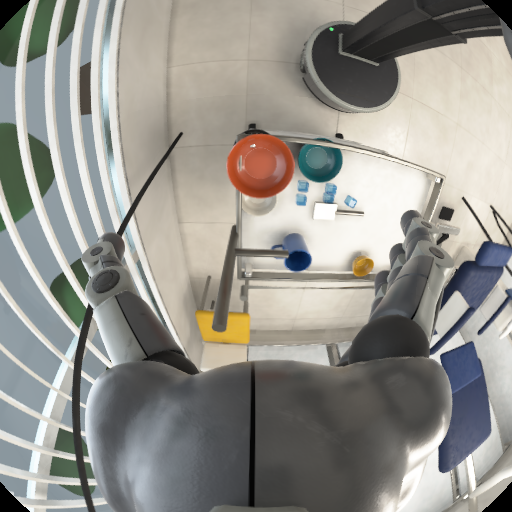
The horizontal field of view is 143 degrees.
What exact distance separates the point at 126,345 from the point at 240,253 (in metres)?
0.436

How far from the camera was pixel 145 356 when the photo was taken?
0.059 m

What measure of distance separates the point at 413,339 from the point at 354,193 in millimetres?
593

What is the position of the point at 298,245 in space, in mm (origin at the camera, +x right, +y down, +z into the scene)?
(118, -29, 560)

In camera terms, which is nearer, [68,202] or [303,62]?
[68,202]

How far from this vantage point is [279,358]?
2.102 m

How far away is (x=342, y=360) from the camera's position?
0.243ft

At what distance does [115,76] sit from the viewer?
449 millimetres

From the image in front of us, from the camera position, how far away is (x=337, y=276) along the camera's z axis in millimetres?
682

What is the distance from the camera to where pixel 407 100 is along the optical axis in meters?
0.899

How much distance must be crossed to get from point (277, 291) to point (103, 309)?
6.546 ft

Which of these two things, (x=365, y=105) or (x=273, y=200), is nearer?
(x=273, y=200)

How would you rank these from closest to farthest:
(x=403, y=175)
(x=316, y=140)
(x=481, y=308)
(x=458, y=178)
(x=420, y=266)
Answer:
1. (x=420, y=266)
2. (x=316, y=140)
3. (x=403, y=175)
4. (x=481, y=308)
5. (x=458, y=178)

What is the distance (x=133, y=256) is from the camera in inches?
37.70

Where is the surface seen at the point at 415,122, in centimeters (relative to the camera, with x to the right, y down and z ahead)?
(121.1, -101.4, 99.0)

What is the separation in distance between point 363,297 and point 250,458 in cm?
246.1

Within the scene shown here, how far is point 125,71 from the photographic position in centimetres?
52.4

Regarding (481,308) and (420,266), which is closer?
(420,266)

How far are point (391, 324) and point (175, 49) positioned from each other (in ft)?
5.350

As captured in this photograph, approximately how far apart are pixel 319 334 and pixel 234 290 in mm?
1265

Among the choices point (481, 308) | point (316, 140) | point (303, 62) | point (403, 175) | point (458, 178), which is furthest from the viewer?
point (458, 178)

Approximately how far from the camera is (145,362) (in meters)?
0.045

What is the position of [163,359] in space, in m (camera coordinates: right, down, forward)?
(-0.032, 0.036, 0.061)
